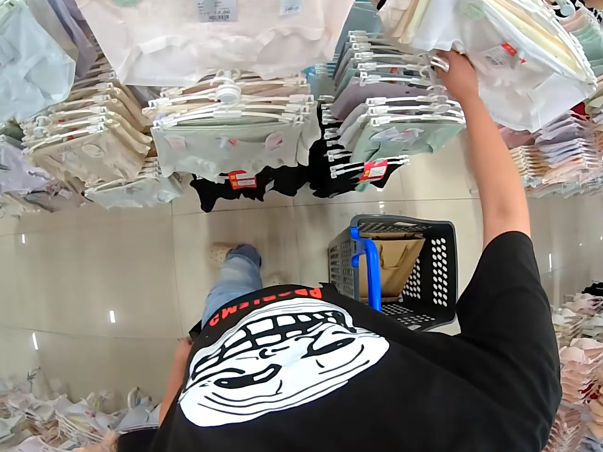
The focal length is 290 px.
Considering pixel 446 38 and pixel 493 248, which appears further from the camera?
pixel 446 38

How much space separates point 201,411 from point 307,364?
0.349 feet

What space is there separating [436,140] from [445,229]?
462 mm

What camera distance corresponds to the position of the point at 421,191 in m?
1.40

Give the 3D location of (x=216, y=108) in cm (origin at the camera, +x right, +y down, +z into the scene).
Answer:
(-14.6, -20.4, 44.5)

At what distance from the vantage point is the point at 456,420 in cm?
13.6

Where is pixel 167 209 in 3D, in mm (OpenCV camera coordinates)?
(-669, -84, 1309)

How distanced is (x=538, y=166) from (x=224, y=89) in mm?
1341

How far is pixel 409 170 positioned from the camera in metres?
1.42

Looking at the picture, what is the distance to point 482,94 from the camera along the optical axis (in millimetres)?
432

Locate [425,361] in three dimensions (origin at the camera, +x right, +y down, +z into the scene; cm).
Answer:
(10.3, 11.2, 20.0)

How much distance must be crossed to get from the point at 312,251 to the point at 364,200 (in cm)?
45.1

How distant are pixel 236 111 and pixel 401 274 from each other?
1012 millimetres

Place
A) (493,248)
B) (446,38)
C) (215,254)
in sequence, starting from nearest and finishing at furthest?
(493,248) → (446,38) → (215,254)

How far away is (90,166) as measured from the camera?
1.880 ft

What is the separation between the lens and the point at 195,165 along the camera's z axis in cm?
64.3

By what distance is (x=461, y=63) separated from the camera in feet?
1.25

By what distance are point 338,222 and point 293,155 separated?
33.68 inches

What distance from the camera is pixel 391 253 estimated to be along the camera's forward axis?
1.08 meters

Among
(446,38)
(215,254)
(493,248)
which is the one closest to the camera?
(493,248)

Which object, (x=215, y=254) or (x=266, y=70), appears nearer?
(x=266, y=70)

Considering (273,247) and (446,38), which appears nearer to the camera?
(446,38)

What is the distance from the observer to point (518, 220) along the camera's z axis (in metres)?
0.26
